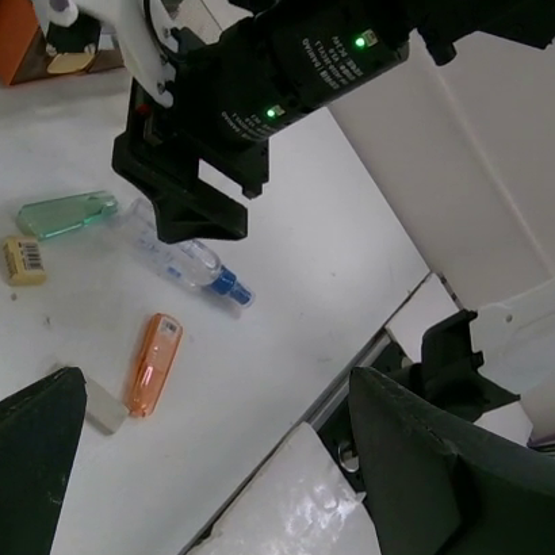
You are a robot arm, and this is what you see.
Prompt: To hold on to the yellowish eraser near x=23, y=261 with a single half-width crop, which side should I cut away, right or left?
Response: Right.

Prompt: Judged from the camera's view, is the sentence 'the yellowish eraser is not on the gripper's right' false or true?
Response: True.

